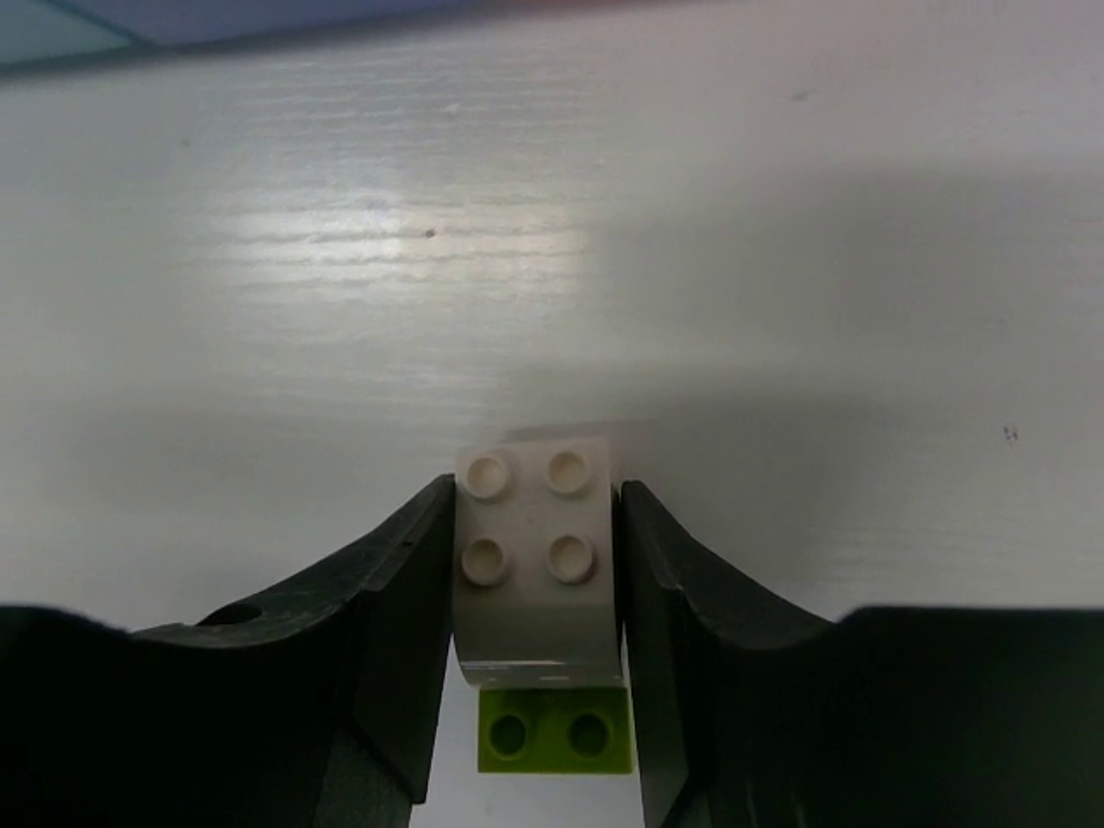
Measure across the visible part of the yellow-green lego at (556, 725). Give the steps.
Physical span ≈ 1.6 cm
Edge pixels: (556, 690), (556, 773)
Span in the image = 773 - 690 = 83 px
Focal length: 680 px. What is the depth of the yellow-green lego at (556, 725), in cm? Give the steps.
Depth = focal length · physical span / span in the image = 680 · 1.6 / 83 = 13.1 cm
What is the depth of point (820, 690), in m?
0.04
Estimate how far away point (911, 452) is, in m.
0.15
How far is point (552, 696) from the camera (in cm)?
13.5
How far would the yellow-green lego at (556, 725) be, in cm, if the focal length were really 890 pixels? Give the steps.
Depth = focal length · physical span / span in the image = 890 · 1.6 / 83 = 17.2 cm
